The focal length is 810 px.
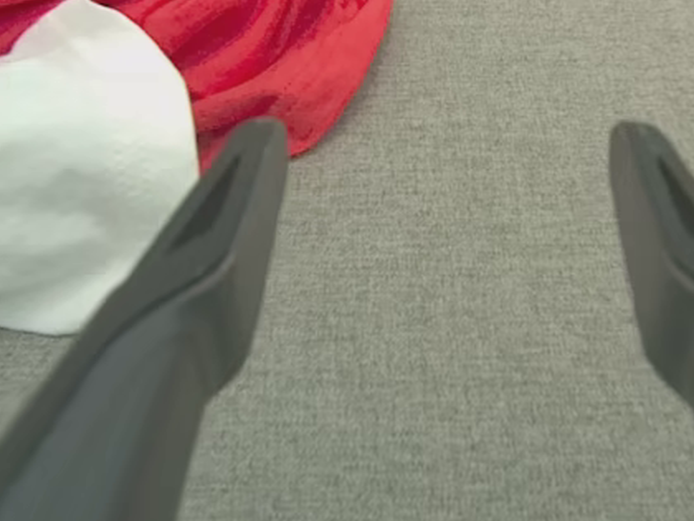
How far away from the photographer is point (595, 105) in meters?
0.242

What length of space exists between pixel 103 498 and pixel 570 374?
0.144m

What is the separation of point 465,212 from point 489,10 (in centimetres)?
9.3

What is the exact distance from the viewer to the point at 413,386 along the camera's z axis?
197 millimetres

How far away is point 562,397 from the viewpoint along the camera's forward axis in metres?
0.193

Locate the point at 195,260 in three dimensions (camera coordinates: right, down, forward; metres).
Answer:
(-0.015, 0.000, 0.085)

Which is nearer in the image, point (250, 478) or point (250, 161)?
point (250, 161)

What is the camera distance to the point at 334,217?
0.223m

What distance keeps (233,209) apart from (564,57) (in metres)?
0.196

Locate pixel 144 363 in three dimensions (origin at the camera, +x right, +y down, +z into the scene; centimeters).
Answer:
(-1.8, 0.9, 7.7)

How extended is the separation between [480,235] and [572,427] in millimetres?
55

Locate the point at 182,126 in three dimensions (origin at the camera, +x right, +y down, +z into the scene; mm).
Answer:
(-38, -31, 189)

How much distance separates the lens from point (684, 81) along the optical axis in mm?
246

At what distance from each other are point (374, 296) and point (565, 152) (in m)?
0.073

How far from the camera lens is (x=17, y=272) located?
195 mm

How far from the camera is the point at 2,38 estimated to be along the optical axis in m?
0.220

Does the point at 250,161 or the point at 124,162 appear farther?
the point at 124,162

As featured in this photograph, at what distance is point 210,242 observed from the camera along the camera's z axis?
0.285ft

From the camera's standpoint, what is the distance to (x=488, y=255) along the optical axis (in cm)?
21.4

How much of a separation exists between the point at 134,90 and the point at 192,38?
0.044 meters
